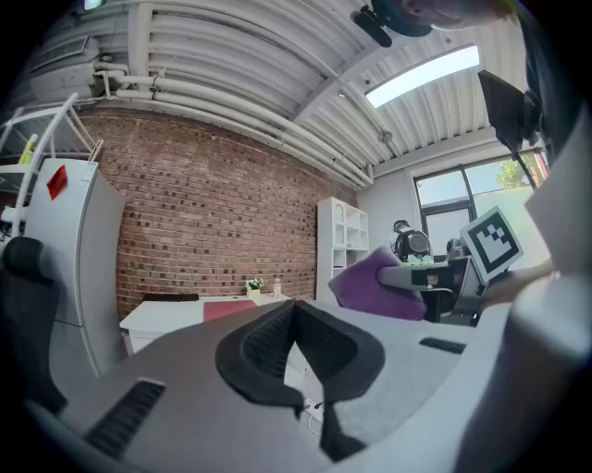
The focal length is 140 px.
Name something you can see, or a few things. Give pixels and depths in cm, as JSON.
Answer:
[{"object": "cloth", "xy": [379, 285], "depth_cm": 18.8}]

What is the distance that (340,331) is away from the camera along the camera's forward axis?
0.062 metres

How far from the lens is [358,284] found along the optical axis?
20.7 centimetres

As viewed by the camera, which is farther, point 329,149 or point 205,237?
point 329,149

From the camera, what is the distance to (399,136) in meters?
1.654

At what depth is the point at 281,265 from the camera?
5.174ft

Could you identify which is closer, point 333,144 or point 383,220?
point 333,144

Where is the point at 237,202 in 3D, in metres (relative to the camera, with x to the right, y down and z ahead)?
(-0.580, -0.323, 1.338)

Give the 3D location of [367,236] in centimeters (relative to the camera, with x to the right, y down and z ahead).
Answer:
(128.7, 2.6, 229.8)

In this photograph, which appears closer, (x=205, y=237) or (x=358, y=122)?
(x=205, y=237)

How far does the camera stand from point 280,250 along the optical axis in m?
1.593

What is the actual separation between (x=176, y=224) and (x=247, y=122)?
48.47 inches

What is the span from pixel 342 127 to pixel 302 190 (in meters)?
1.106

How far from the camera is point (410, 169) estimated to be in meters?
1.998

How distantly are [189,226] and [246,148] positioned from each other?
108.4 cm

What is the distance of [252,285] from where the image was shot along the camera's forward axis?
118.3 centimetres

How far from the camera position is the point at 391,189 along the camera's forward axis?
227.5 centimetres

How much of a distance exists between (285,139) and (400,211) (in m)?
2.226
